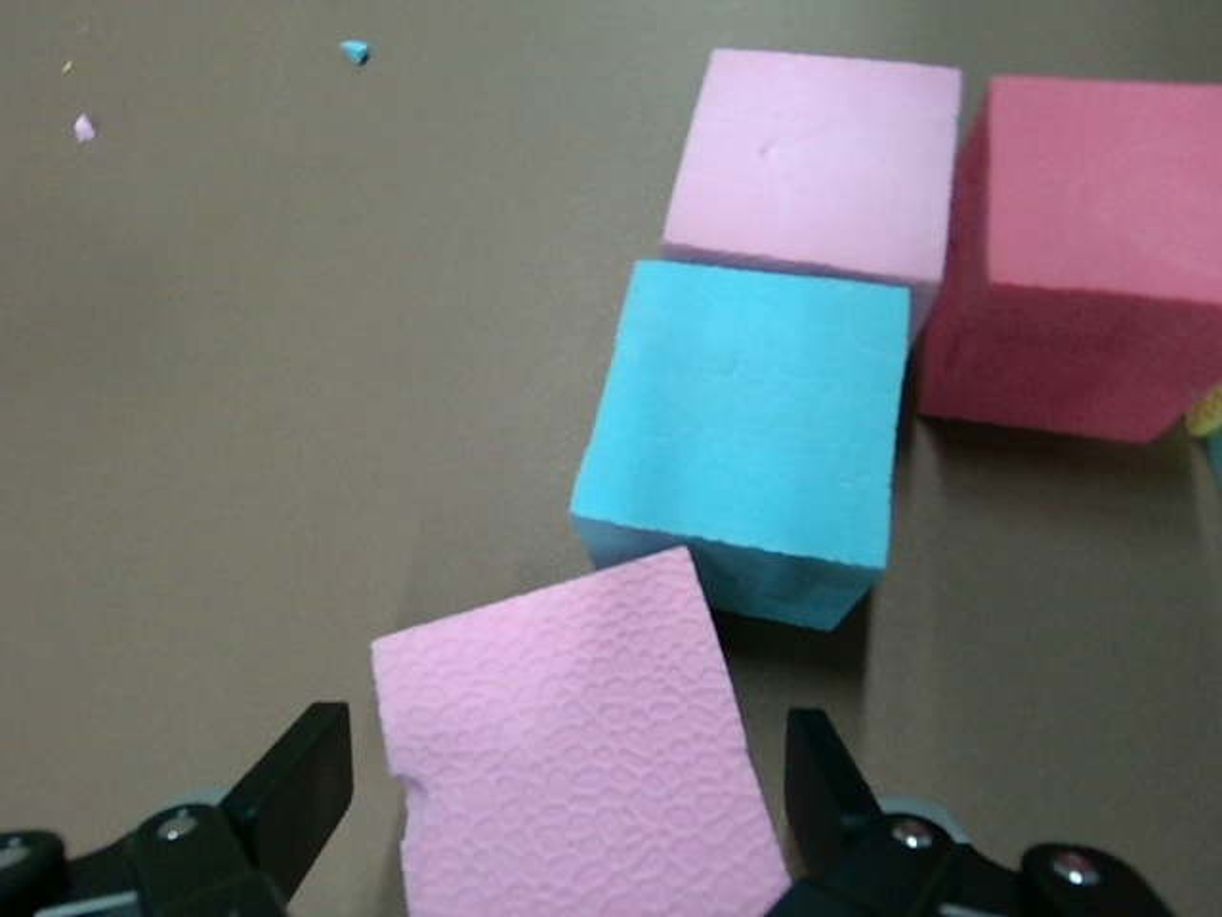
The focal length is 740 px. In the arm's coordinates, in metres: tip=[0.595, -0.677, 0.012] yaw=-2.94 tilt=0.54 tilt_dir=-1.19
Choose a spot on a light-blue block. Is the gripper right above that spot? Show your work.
Light-blue block: at (745, 438)
Where the gripper would land: (570, 746)
Gap right in the image ≈ 0.041 m
Gap up in the image ≈ 0.051 m
Image right, in the arm's axes = (cos(yaw), sin(yaw)) = (cos(-2.94), sin(-2.94)) = (-0.980, -0.200)
Image up, in the arm's axes = (-sin(yaw), cos(yaw)) = (0.200, -0.980)
Move = gap right × image right + gap up × image up = 0.041 × (-0.980, -0.200) + 0.051 × (0.200, -0.980) = (-0.030, -0.058) m
New position = tip + move = (0.595, -0.677) + (-0.030, -0.058) = (0.565, -0.735) m
Length of the move = √((-0.030)² + (-0.058)²) = 0.065 m
Lined up (within 0.02 m)? 0.065 ≥ 0.02, so no
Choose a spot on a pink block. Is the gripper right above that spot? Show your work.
Pink block: at (566, 744)
Where the gripper would land: (570, 746)
Gap right in the image ≈ 0.007 m
Gap up in the image ≈ -0.004 m
Image right, in the arm's axes = (cos(yaw), sin(yaw)) = (cos(-2.94), sin(-2.94)) = (-0.980, -0.200)
Image up, in the arm's axes = (-sin(yaw), cos(yaw)) = (0.200, -0.980)
Move = gap right × image right + gap up × image up = 0.007 × (-0.980, -0.200) + (-0.004) × (0.200, -0.980) = (-0.008, 0.003) m
New position = tip + move = (0.595, -0.677) + (-0.008, 0.003) = (0.587, -0.674) m
Length of the move = √((-0.008)² + 0.003²) = 0.009 m
Lined up (within 0.02 m)? 0.009 < 0.02, so yes
